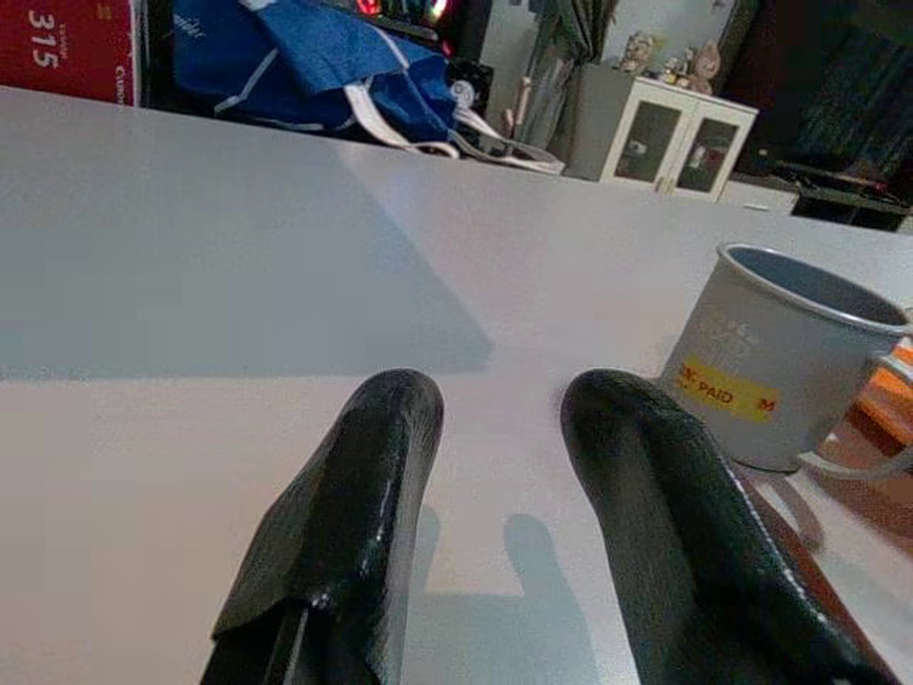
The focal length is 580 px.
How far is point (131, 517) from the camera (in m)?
0.16
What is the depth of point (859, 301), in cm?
27.6
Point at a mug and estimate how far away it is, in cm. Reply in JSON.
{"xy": [778, 364], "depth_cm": 24.5}
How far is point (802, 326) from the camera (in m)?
0.23
